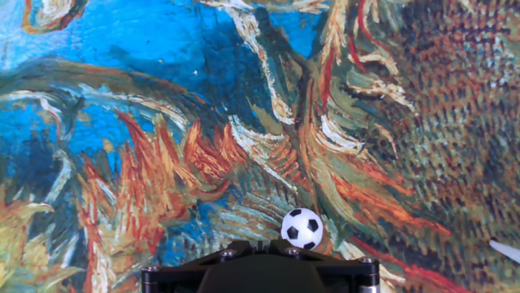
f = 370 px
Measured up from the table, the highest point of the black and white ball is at three centimetres.
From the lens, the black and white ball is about twenty-nine centimetres away.
